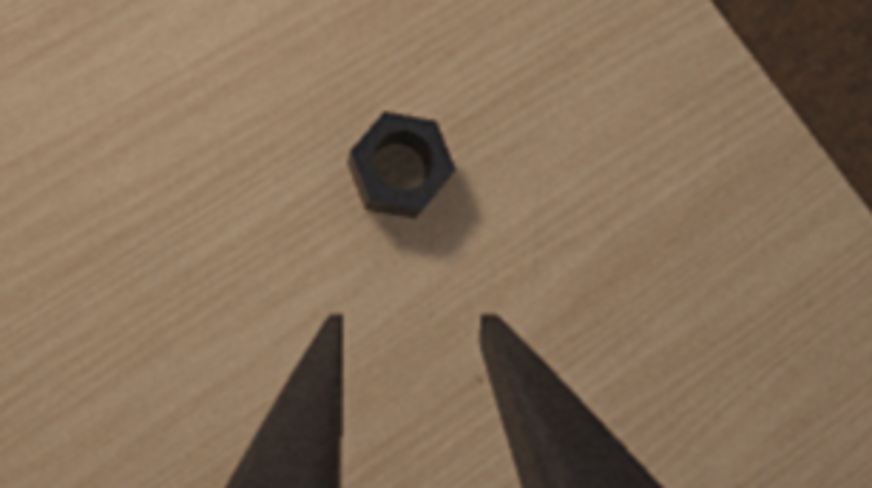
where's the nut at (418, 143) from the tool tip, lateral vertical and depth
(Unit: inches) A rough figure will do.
0 to the right, 0 up, 4 forward
